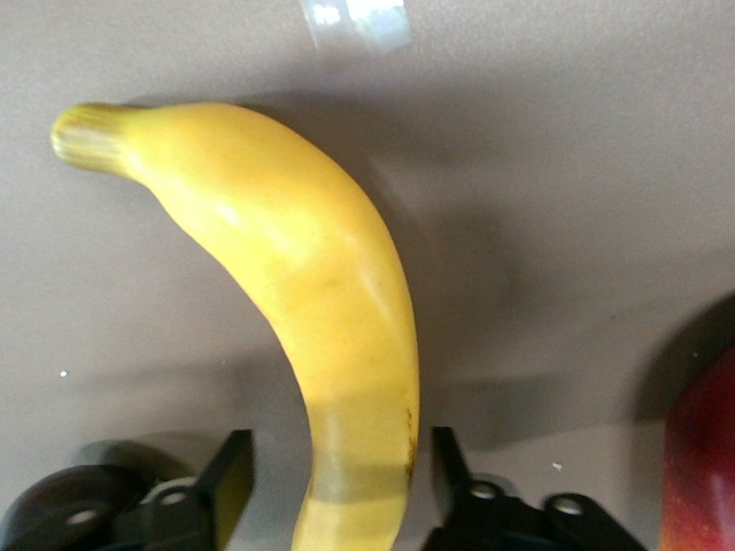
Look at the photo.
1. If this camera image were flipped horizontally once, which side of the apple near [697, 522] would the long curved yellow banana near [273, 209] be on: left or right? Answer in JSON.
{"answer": "right"}
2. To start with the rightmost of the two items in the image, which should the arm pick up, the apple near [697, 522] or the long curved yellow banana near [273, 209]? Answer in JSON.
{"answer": "the apple"}
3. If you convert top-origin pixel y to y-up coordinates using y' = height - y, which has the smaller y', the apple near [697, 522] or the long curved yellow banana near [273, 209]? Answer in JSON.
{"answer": "the apple"}
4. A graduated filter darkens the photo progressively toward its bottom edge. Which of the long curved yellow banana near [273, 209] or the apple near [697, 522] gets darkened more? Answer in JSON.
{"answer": "the apple"}
